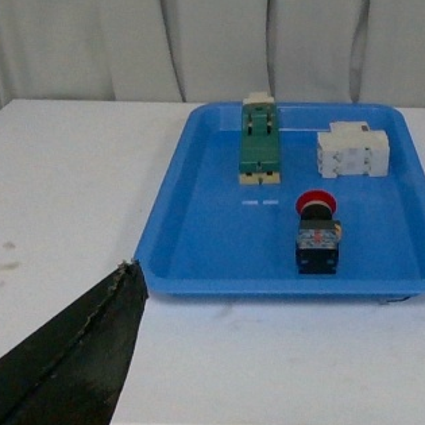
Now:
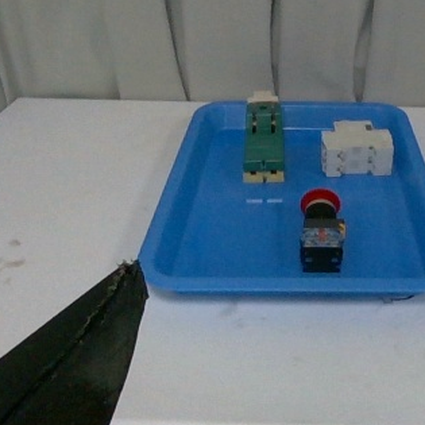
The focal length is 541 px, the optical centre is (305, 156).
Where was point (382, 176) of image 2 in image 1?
[378, 177]
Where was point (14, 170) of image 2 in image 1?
[9, 172]
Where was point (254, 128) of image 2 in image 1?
[250, 130]
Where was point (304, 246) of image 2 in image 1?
[300, 247]
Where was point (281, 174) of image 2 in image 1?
[277, 175]
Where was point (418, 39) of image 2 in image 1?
[414, 40]
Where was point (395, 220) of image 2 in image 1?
[392, 221]
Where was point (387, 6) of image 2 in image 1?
[383, 6]
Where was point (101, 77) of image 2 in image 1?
[97, 78]
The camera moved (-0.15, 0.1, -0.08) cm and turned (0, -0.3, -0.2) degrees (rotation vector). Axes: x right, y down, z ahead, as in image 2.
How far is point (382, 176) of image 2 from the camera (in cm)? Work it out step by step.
Match in image 1: (378, 177)
Lens distortion: small
With the camera's turn undone = (378, 177) rotated by (0, 0.3, 0.2) degrees = (381, 177)
Parallax in x = 381 - 382 = -1 px, too small to triangulate
Depth ≈ 60.9 cm
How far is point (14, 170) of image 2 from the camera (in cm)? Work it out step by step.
Match in image 1: (9, 172)
Lens distortion: small
With the camera's turn undone = (9, 172) rotated by (0, 0.3, 0.2) degrees = (13, 171)
Parallax in x = 13 - 14 = -1 px, too small to triangulate
Depth ≈ 61.8 cm
